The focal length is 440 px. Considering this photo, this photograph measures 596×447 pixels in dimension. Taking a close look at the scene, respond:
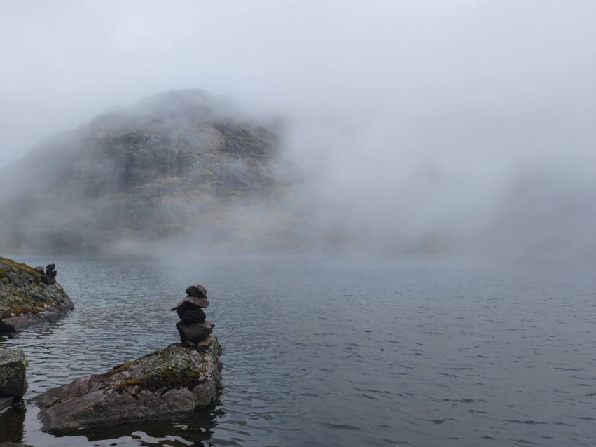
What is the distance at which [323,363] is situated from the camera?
32464 mm

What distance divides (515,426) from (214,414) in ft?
47.4

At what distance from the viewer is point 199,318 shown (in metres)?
27.2

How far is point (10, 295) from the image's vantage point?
1653 inches

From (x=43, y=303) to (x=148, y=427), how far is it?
32645 mm

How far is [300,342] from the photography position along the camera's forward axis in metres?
39.5

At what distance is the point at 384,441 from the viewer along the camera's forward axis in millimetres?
20001

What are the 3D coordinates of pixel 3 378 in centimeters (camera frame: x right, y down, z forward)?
(-1436, 757, 2140)

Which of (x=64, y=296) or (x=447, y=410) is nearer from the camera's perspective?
(x=447, y=410)

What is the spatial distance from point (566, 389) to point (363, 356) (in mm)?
13130

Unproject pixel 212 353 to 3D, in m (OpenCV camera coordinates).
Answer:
(-5.28, 7.98, 27.39)

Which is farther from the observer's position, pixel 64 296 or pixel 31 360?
pixel 64 296

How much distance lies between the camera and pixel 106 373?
900 inches

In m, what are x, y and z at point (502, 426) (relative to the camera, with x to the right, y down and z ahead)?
(9.73, 9.66, 21.94)

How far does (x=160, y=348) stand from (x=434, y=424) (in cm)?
2159

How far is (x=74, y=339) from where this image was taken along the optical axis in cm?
3657

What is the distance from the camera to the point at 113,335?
38732mm

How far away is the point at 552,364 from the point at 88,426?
1242 inches

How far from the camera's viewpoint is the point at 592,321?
55.0m

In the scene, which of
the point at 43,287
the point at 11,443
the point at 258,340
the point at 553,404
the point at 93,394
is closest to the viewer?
the point at 11,443

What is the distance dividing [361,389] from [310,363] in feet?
20.7

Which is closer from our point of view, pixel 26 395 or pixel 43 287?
pixel 26 395

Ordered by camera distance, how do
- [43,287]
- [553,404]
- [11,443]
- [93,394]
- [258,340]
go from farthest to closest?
[43,287] > [258,340] > [553,404] > [93,394] > [11,443]
